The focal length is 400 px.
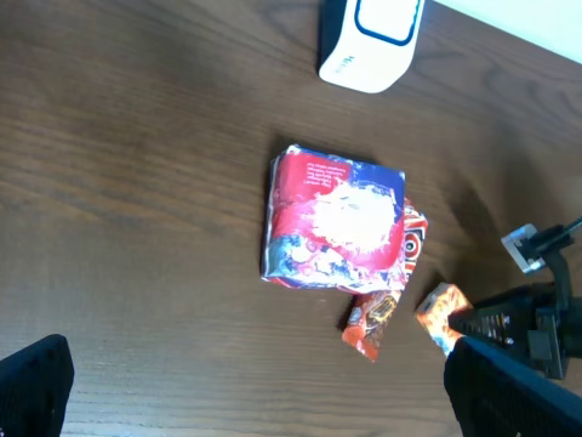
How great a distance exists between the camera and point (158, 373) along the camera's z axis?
322 mm

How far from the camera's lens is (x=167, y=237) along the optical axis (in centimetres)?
34.2

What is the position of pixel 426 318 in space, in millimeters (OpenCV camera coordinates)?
(146, 109, 442)

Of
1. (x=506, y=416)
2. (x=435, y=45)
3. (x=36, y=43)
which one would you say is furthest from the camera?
(x=435, y=45)

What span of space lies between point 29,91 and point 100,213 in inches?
4.58

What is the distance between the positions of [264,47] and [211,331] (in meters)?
0.293

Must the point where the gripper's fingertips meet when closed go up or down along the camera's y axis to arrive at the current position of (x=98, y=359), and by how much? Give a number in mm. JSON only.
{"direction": "down", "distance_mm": 80}

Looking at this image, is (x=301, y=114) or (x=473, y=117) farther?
(x=473, y=117)

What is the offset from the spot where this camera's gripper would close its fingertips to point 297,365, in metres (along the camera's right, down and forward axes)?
(0.015, 0.108, 0.285)

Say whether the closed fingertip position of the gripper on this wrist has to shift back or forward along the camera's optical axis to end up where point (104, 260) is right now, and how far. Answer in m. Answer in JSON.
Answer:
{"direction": "forward", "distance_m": 0.221}

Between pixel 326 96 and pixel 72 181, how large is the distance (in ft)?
0.907

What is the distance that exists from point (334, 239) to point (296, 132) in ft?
0.438

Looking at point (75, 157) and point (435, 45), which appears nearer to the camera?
point (75, 157)

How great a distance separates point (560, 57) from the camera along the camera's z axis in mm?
654

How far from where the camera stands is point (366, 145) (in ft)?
1.500

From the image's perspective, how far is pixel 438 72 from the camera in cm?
52.7

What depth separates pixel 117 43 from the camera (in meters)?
0.347

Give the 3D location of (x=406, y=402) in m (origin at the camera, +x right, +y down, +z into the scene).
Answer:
(0.123, 0.197, 0.430)

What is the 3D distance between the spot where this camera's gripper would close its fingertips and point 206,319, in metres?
0.267

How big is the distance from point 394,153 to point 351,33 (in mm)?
148

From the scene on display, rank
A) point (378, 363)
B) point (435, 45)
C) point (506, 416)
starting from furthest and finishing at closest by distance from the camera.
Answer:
point (435, 45)
point (378, 363)
point (506, 416)

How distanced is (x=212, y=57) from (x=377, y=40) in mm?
165

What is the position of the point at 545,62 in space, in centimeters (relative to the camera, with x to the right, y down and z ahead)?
(38.7, -23.9, 63.4)

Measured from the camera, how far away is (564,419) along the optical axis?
6.4cm

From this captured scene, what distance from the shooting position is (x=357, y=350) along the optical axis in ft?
1.351

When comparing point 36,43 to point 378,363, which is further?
point 378,363

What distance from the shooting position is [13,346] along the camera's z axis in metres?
0.278
